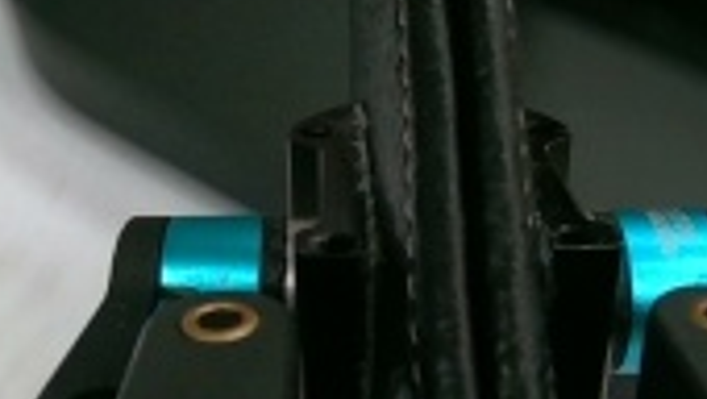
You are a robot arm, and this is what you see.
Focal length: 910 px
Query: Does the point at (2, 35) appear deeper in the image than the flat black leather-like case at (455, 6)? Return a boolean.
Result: True
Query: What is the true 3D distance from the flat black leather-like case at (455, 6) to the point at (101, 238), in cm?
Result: Approx. 17.6 centimeters
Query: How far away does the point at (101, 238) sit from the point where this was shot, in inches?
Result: Approx. 9.4 inches
